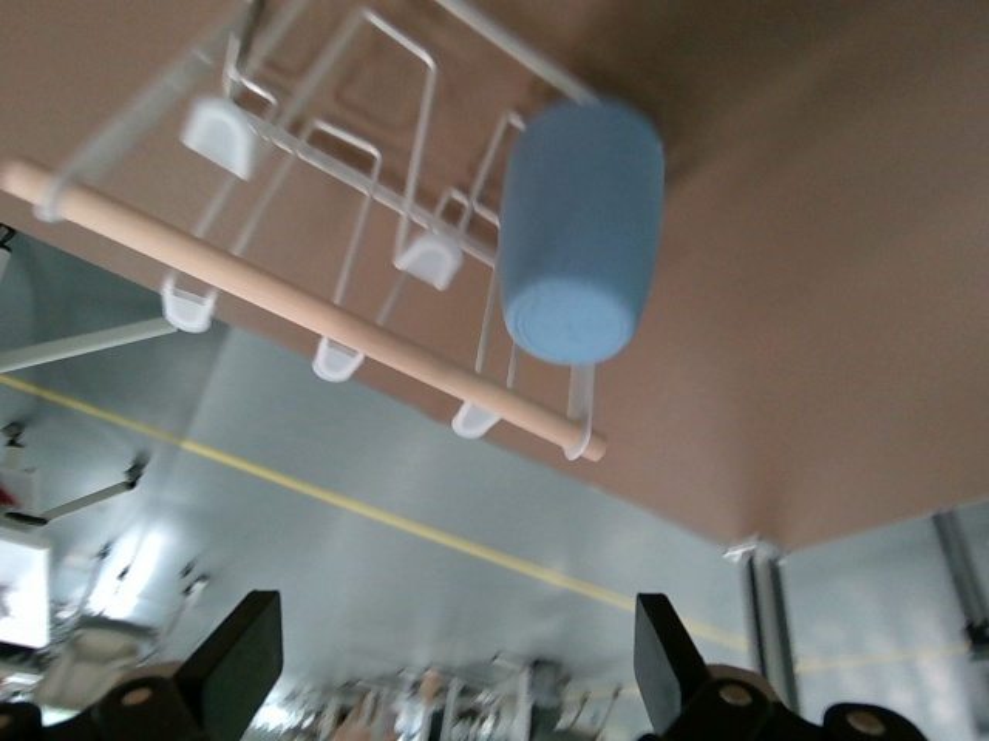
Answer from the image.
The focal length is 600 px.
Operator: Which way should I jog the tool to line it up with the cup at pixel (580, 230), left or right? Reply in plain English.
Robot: right
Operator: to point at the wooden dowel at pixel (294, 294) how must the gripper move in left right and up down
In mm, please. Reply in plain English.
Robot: Approximately 69 mm left and 88 mm up.
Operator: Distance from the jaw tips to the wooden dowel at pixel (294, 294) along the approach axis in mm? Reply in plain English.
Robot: Something like 73 mm.
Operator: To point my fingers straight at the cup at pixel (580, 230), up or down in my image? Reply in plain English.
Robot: It's up.
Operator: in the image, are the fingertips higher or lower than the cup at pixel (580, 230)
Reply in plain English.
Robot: In the image, the fingertips appear lower than the cup at pixel (580, 230).
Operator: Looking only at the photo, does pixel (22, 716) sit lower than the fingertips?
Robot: Yes.
